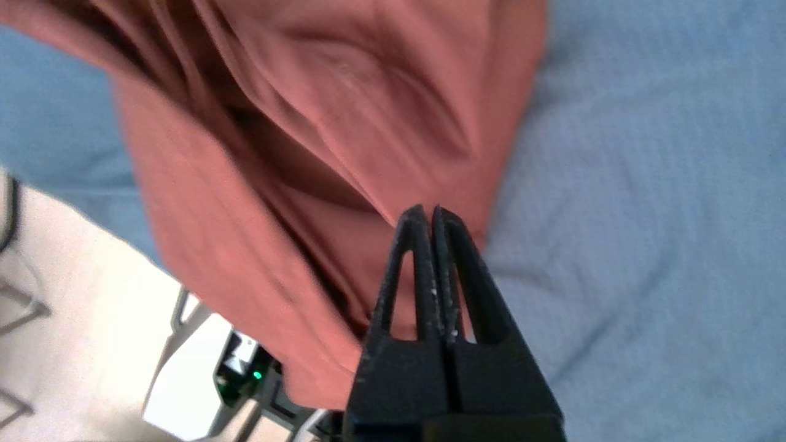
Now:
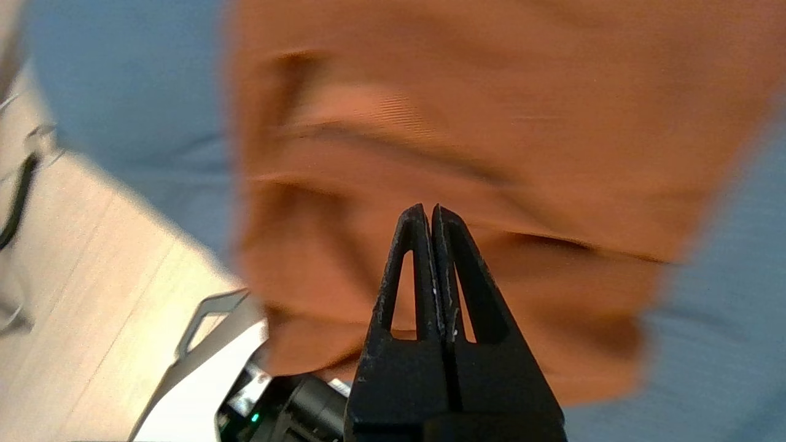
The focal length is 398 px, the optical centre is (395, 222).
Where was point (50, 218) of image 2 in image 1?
[46, 212]
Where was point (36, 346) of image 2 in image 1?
[59, 327]
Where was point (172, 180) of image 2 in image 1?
[89, 191]
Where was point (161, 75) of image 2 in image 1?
[57, 105]
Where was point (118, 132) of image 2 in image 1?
[38, 154]
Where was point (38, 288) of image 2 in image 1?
[49, 277]
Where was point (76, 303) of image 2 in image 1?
[85, 287]
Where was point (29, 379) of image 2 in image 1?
[59, 356]
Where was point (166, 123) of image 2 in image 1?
[72, 145]
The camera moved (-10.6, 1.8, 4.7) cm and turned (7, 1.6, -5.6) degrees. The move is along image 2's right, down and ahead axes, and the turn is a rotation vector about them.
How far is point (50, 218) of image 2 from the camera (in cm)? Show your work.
Match in image 1: (46, 212)
Lens distortion: small
Without the rotation = (46, 212) rotated by (-7, -1.6, 5.6) degrees = (27, 226)
Parallax in x = 27 - 50 = -23 px
Pixels from centre = 27 - 395 = -368 px
Depth = (focal length × move right - pixels from centre × move ahead) / parallax = (398 × (-10.6) - (-368) × 4.7) / (-23) = (-4218.8 - (-1729.6)) / (-23) = -2489.2 / (-23) = 108.2 cm
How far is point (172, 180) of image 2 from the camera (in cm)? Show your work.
Match in image 1: (89, 191)
Lens distortion: small
Without the rotation = (89, 191) rotated by (-7, -1.6, 5.6) degrees = (75, 209)
Parallax in x = 75 - 172 = -97 px
Pixels from centre = 75 - 395 = -320 px
Depth = (focal length × move right - pixels from centre × move ahead) / parallax = (398 × (-10.6) - (-320) × 4.7) / (-97) = (-4218.8 - (-1504)) / (-97) = -2714.8 / (-97) = 28.0 cm
